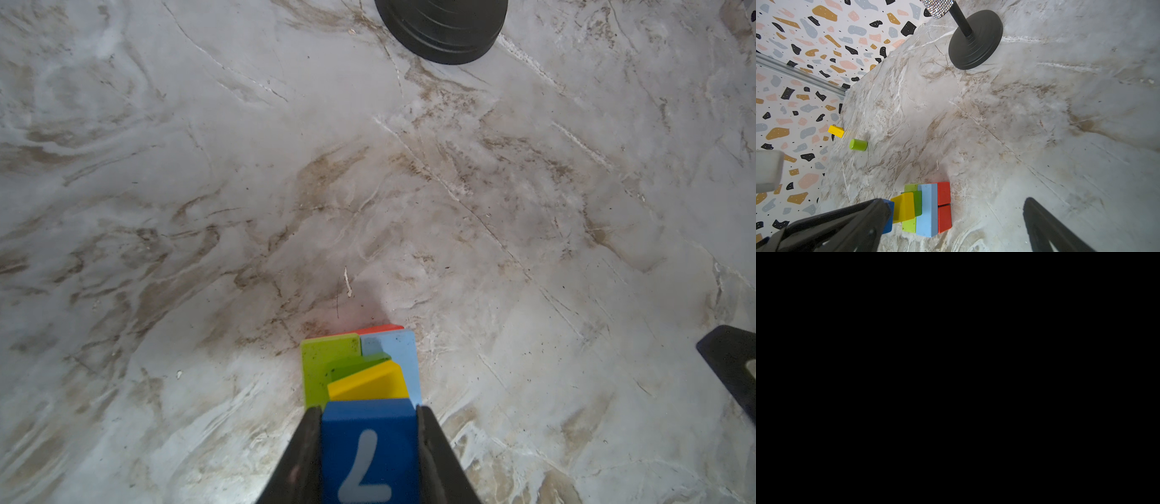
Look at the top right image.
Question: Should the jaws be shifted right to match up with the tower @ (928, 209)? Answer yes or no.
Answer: No

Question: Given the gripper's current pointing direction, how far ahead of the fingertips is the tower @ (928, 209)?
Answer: I'd say 2.4 inches.

